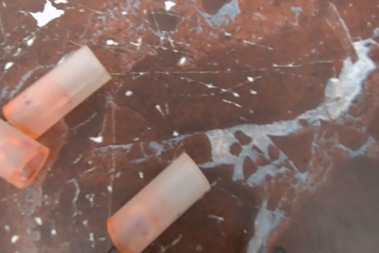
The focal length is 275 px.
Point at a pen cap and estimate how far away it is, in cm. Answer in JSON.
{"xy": [157, 206], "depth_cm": 10.1}
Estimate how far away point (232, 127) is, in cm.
11.3
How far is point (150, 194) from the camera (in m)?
0.102
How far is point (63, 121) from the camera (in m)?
0.109
